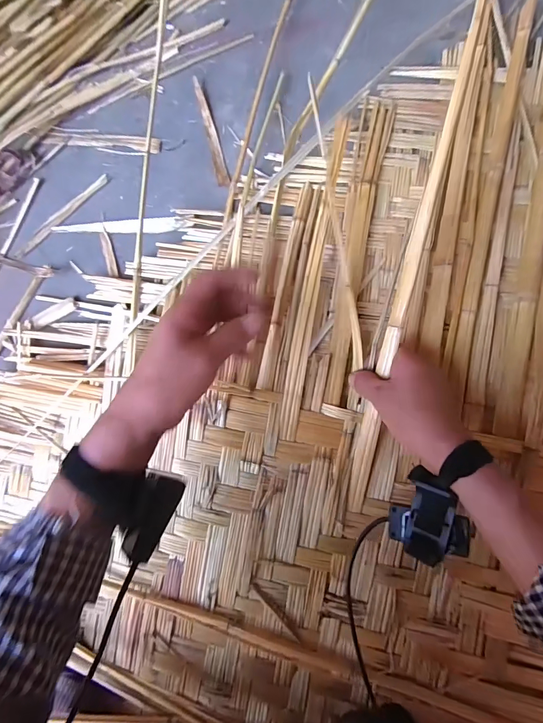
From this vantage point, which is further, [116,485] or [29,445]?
[29,445]

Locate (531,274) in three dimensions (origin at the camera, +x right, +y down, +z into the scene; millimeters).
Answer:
(282, -94, 407)

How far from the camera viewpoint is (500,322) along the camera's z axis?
0.42 meters

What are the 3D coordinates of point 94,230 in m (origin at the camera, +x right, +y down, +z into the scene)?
(-0.224, -0.166, 0.477)

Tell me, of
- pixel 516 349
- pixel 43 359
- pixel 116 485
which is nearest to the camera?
pixel 116 485

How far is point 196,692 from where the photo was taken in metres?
0.43

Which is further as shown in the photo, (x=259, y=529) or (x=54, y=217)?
(x=54, y=217)

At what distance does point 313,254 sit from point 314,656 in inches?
17.64

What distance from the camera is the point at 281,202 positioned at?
0.45 m

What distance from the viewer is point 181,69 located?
483mm

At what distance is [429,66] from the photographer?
1.516 ft

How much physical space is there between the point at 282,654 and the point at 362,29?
75.7 centimetres

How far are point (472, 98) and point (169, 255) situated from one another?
1.300ft

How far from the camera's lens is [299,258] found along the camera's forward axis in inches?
17.24

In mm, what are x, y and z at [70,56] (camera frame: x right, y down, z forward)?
(-258, -393, 483)

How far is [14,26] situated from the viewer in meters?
0.47

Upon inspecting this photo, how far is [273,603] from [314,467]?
0.530 feet

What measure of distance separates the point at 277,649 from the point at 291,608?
1.94 inches

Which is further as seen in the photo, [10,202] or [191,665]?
[10,202]

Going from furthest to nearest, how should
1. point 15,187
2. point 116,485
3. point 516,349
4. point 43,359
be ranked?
1. point 15,187
2. point 43,359
3. point 516,349
4. point 116,485

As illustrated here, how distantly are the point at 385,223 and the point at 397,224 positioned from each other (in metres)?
0.01

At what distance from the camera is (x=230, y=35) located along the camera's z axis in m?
0.48

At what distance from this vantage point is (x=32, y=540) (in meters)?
0.24
